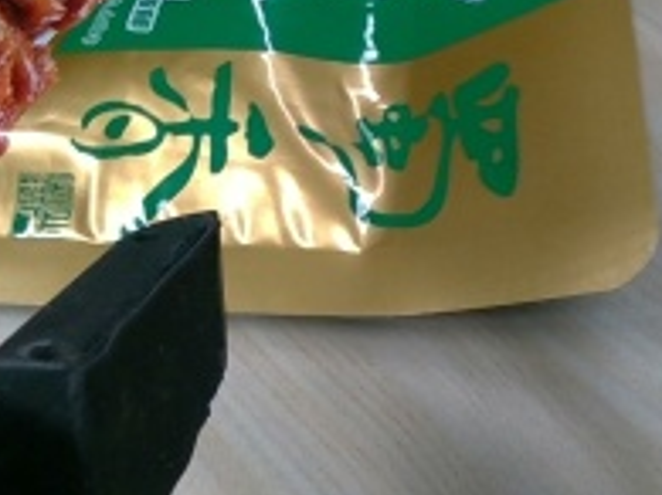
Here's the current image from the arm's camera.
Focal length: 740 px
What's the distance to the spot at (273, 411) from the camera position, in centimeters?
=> 14.5 centimeters.
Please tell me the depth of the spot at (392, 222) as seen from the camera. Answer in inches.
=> 5.8 inches.
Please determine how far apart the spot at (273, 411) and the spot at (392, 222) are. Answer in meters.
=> 0.043 meters.
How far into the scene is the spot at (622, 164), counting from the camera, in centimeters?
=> 12.3 centimeters.
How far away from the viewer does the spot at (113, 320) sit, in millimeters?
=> 71 millimeters.
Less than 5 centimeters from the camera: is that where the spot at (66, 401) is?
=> Nope.
